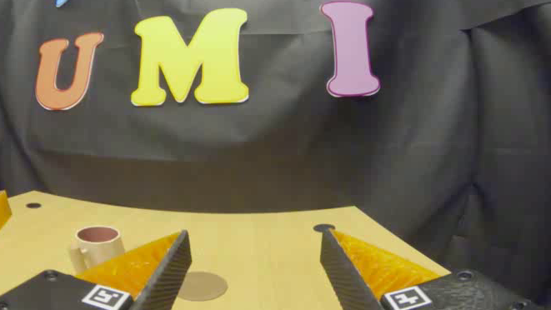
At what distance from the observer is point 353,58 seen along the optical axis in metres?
0.64

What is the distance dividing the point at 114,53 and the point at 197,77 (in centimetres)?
30.6

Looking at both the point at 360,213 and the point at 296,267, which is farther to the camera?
the point at 360,213

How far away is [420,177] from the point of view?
2.221ft

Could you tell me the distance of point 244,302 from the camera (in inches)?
13.14

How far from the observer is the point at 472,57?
60.9cm

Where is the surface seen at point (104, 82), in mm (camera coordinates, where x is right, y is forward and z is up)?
(-518, 661, 233)

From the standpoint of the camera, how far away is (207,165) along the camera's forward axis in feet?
2.27

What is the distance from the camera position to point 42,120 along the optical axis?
662 millimetres

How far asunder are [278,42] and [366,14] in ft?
0.90

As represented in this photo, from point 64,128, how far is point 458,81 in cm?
123.2

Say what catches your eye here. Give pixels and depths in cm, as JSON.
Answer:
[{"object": "coaster", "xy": [202, 286], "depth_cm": 36.9}]

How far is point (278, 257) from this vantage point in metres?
0.47

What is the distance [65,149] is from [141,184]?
1.010 feet

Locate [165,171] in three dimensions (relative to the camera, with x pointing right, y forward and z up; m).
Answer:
(-0.298, 0.689, -0.058)

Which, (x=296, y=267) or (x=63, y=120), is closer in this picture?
(x=296, y=267)

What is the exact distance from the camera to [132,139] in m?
0.67

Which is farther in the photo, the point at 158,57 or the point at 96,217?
the point at 158,57
